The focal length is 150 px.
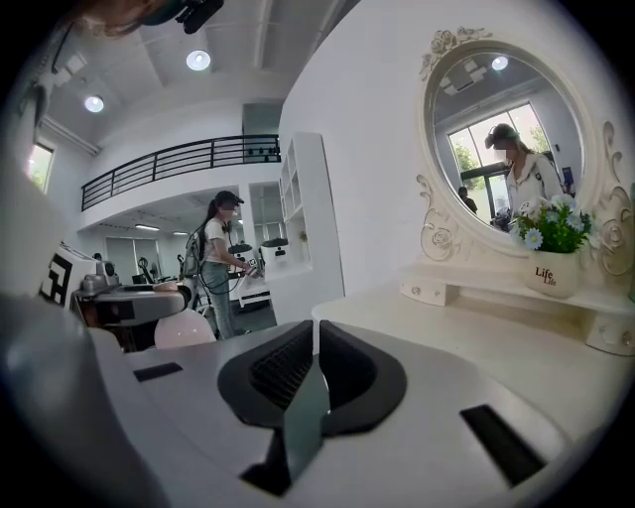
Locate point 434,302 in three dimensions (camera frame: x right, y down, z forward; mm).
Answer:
(334, 148, 359)

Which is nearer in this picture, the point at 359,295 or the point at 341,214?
the point at 359,295

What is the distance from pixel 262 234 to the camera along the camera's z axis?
521.5cm

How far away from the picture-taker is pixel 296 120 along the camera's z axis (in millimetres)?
1612

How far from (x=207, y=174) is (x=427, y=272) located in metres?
3.739

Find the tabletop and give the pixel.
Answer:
[466,342]

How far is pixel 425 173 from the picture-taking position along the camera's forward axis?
403 mm

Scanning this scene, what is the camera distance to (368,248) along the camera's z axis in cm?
83.9

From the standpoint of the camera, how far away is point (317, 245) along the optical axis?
1129 mm

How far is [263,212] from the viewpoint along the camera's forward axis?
15.832 ft

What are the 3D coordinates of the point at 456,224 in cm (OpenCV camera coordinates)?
(41.5, -8.0, 35.2)

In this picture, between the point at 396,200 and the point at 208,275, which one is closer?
the point at 396,200

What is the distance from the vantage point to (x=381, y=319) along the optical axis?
368 mm

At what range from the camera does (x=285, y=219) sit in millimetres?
1844

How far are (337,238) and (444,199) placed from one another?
0.850 m

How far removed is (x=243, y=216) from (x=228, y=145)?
178.5 cm

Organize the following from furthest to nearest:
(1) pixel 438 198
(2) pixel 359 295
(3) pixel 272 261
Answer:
(3) pixel 272 261 > (2) pixel 359 295 > (1) pixel 438 198

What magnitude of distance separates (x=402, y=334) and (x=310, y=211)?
3.199 ft
